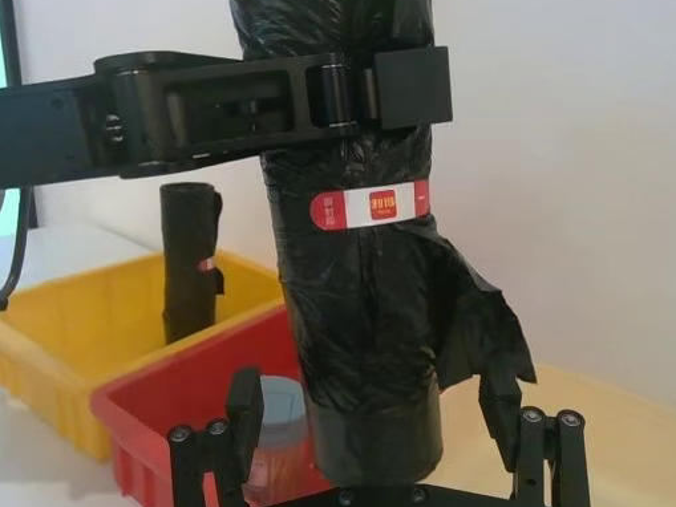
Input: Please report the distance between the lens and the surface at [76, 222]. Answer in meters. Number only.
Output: 0.832
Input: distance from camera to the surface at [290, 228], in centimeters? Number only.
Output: 14.3
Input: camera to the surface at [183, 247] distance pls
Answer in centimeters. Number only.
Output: 46.5
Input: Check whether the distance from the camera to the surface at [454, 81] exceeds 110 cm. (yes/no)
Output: no
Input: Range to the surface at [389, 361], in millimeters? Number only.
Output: 149
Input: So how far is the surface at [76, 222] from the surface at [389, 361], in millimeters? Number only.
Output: 809
